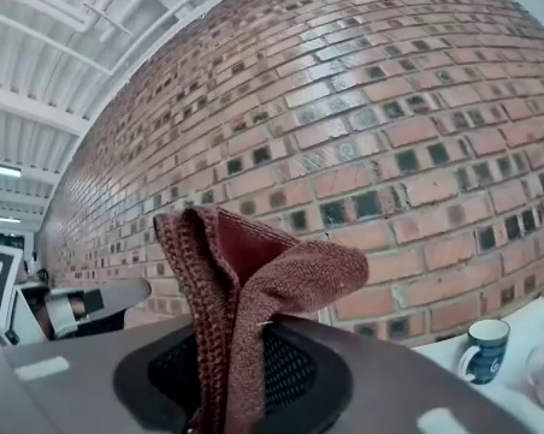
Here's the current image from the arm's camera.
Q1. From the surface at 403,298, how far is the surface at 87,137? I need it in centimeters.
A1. around 230.1 cm

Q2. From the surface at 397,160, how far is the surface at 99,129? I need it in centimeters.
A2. around 180.1 cm

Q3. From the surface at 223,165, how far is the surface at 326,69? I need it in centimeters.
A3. around 38.0 cm

